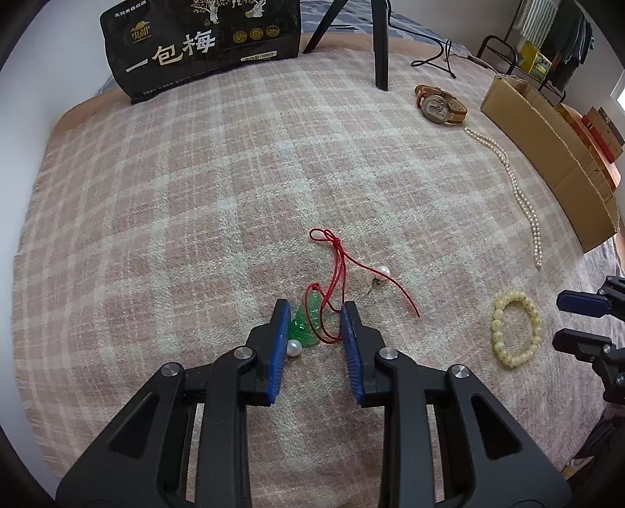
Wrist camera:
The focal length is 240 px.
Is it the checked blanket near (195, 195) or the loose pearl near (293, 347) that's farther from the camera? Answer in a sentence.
Of the checked blanket near (195, 195) and the loose pearl near (293, 347), the more distant from the viewpoint is the checked blanket.
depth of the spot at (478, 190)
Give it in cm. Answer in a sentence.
The spot at (478, 190) lies at roughly 16.8 cm from the camera.
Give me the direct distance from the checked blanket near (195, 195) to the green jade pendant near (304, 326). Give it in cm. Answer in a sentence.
A straight line from the checked blanket near (195, 195) to the green jade pendant near (304, 326) would be 11.1 cm long.
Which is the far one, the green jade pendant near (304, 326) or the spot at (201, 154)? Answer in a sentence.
Ranking the green jade pendant near (304, 326) and the spot at (201, 154) by depth, the farther comes out as the spot at (201, 154).
